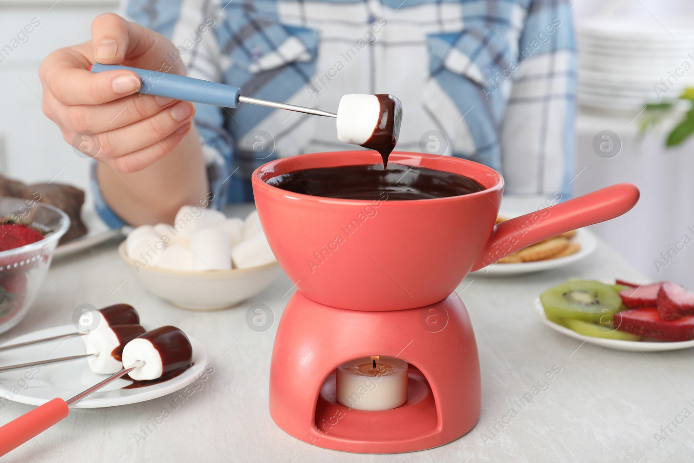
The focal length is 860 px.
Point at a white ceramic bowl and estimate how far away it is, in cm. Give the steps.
Position in the image: (203, 284)
Edge pixels: (136, 277), (266, 287)
Apparent size = √((266 - 136)² + (287 - 277)²) = 130 px
Actual size ≈ 9.2 cm
Depth = focal length · actual size / apparent size = 860 · 9.2 / 130 = 60.9 cm
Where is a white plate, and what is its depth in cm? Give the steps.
Position in the image: (548, 263)
Edge pixels: (473, 274), (597, 244)
Apparent size = √((597 - 473)² + (274 - 244)²) = 128 px
Actual size ≈ 9.9 cm
Depth = focal length · actual size / apparent size = 860 · 9.9 / 128 = 66.5 cm
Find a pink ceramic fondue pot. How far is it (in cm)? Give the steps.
Position in the image: (404, 231)
Edge pixels: (269, 242), (635, 203)
Apparent size = √((635 - 269)² + (242 - 203)²) = 368 px
Actual size ≈ 19.5 cm
Depth = focal length · actual size / apparent size = 860 · 19.5 / 368 = 45.6 cm
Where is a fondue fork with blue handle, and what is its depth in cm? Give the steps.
Position in the image: (200, 90)
Edge pixels: (92, 69), (335, 116)
Apparent size = √((335 - 92)² + (116 - 69)²) = 248 px
Actual size ≈ 14.1 cm
Depth = focal length · actual size / apparent size = 860 · 14.1 / 248 = 48.9 cm
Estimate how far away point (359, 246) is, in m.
0.442
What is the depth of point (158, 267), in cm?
60.3
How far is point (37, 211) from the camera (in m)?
0.649
